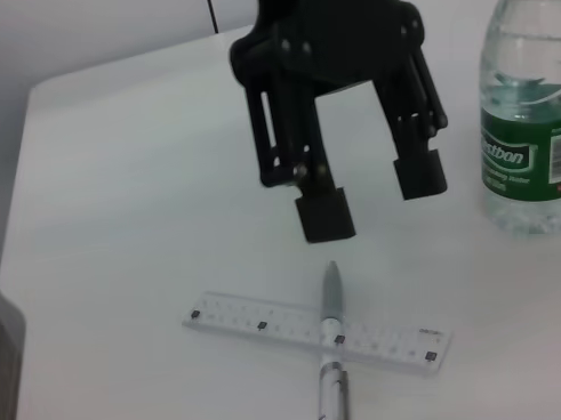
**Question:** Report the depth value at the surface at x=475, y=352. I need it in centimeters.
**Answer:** Its depth is about 36.3 centimeters.

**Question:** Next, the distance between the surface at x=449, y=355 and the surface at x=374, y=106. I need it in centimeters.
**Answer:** About 29.1 centimeters, straight-line.

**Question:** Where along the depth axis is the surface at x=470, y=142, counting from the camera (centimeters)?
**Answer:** Roughly 52.9 centimeters.

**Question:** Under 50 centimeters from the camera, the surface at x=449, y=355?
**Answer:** Yes.

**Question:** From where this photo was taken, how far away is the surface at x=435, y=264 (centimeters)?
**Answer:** Roughly 42.3 centimeters.

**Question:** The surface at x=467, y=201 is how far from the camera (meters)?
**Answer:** The surface at x=467, y=201 sits about 0.469 meters away.

